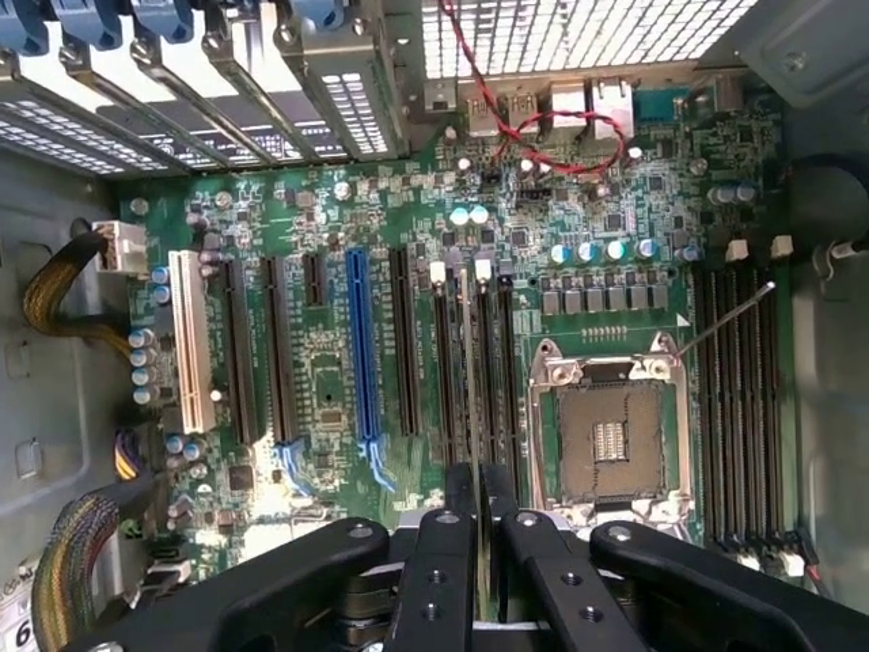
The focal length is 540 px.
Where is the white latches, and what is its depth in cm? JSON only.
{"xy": [437, 269], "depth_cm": 24.2}
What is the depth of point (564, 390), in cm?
25.9
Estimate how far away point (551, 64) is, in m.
0.212
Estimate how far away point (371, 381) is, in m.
0.257
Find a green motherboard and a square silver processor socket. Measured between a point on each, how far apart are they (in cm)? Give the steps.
Green motherboard: pixel (327, 382), depth ≈ 26.4 cm
Square silver processor socket: pixel (610, 435), depth ≈ 26.0 cm
Offset across the image ≈ 14.1 cm
Depth offset = 26.4 - 26.0 = 0.4 cm
Distance = √(offset across the image² + depth offset²) = √(14.1² + 0.4²) = 14.1 cm
